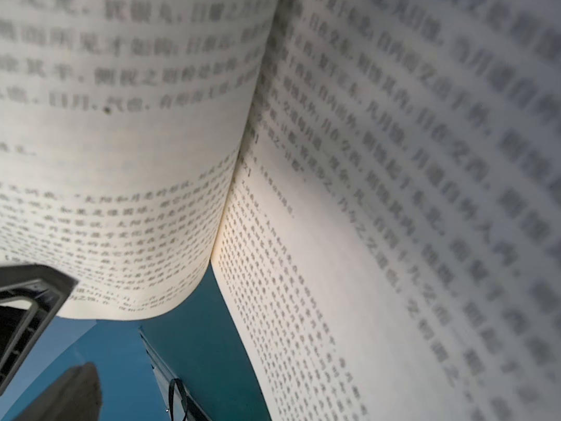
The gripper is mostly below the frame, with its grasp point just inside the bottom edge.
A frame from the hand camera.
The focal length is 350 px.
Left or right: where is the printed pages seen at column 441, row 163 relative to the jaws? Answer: right
